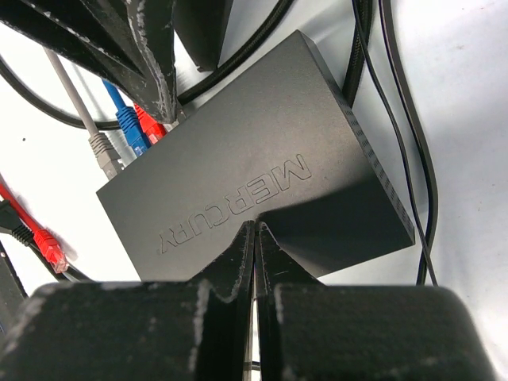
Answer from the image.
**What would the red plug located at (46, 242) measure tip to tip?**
Somewhere around 4.5 cm.

